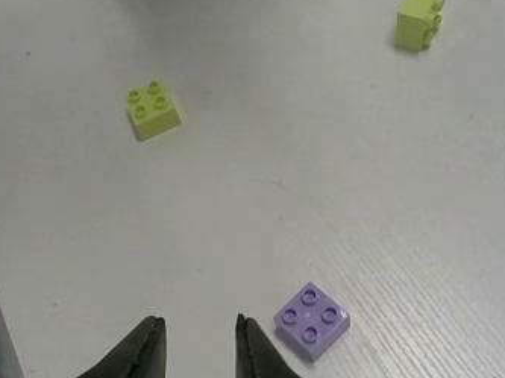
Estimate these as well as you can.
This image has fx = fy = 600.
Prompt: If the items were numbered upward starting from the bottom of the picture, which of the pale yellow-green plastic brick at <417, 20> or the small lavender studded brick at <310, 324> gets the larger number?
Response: The pale yellow-green plastic brick

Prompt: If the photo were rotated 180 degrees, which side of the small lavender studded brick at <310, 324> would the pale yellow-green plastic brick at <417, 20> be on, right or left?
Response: Left

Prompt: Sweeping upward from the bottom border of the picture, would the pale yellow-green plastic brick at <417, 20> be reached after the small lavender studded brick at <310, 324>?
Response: Yes

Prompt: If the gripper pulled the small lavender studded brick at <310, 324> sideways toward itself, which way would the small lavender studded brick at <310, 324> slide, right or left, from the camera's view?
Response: Left

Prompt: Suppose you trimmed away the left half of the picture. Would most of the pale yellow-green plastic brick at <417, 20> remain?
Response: Yes

